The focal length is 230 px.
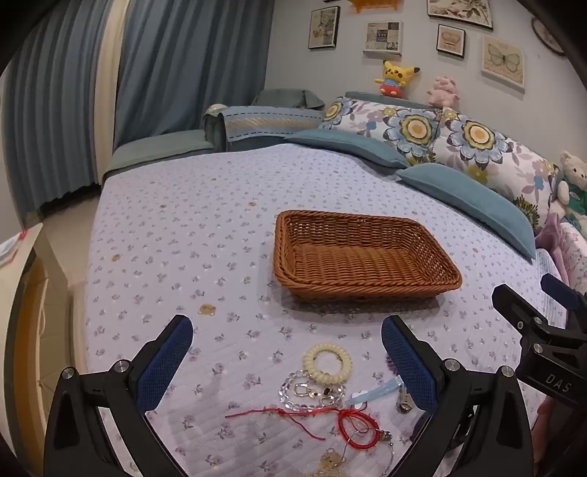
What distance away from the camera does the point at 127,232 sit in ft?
1.258

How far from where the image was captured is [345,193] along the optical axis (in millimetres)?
696

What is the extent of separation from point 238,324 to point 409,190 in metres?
0.754

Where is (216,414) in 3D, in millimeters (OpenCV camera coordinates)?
(-68, 152, 164)

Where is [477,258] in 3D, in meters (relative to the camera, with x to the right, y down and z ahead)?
(0.496, 0.018, 0.446)

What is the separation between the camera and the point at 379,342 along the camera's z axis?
10.08 inches

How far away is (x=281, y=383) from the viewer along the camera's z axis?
204mm

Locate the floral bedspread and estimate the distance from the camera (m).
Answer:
(183, 239), 0.387 m

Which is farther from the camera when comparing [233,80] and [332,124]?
[233,80]

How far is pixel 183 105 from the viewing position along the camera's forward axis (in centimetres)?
165.8

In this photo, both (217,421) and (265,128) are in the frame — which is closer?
(217,421)

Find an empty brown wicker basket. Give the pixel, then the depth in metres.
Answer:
(363, 257), 0.375 metres

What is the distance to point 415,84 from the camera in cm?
93.2

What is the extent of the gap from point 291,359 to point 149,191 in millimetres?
603

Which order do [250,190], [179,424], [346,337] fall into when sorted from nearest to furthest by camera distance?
[179,424] < [346,337] < [250,190]

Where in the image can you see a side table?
(18, 257)

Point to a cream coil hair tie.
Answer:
(327, 362)

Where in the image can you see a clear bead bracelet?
[312, 392]

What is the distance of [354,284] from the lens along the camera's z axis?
0.846 feet

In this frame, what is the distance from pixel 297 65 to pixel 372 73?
0.829 metres

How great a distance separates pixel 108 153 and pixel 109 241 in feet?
5.599

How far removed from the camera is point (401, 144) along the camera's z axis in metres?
0.895

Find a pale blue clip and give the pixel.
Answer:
(371, 394)
